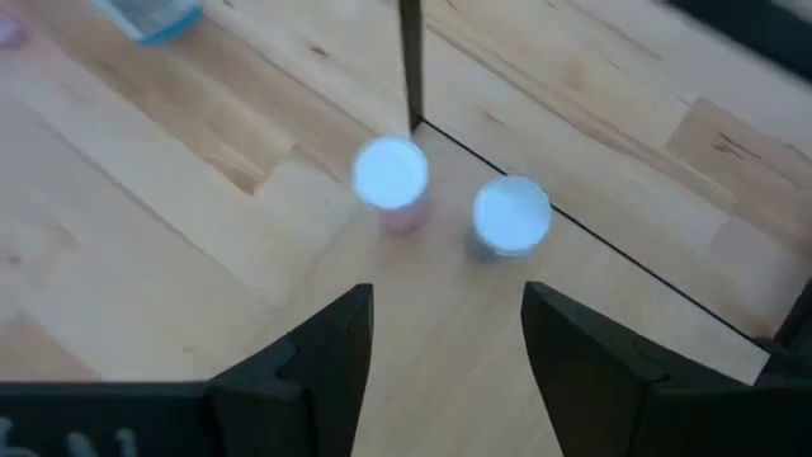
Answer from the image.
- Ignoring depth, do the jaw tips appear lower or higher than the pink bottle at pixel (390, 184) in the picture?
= lower
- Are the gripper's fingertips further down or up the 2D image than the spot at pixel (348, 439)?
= up
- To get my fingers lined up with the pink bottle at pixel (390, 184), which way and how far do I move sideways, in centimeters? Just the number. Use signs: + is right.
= -1.8
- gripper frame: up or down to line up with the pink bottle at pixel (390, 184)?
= up
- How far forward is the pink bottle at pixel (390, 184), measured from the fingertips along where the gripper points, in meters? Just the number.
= 0.044
